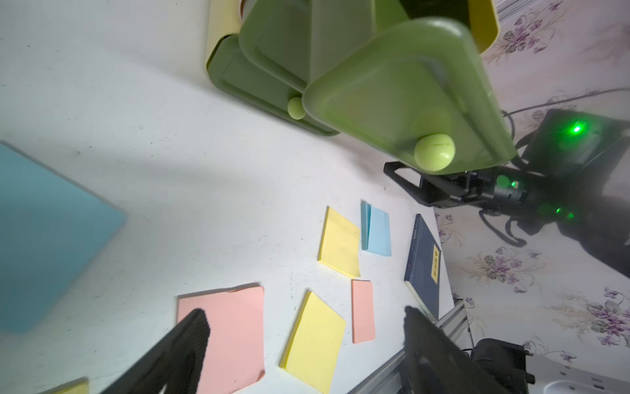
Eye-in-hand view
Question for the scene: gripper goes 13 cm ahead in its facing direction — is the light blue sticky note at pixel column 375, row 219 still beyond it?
Yes

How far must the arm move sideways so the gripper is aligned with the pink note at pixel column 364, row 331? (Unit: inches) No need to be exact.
3 in right

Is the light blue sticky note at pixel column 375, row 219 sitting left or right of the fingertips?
Right

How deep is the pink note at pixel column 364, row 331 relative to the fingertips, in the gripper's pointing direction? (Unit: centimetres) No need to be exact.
14 cm

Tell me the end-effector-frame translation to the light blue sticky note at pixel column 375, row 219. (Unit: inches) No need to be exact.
4 in right, 5 in down, 11 in forward

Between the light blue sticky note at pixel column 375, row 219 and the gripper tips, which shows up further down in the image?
The gripper tips

